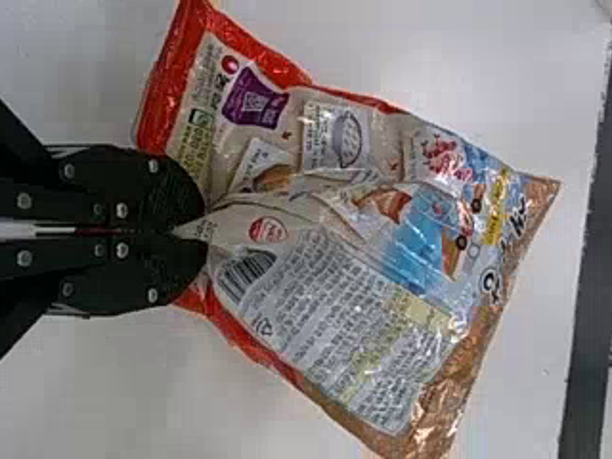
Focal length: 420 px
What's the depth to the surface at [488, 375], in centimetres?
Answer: Approximately 33.6 cm
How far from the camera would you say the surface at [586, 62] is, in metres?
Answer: Approximately 0.436 m
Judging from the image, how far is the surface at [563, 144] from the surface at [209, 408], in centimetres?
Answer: Approximately 40.6 cm
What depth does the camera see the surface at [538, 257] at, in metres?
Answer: Approximately 0.379 m
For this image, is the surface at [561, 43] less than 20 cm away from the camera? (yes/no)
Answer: No
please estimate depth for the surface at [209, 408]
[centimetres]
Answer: Approximately 24.6 cm
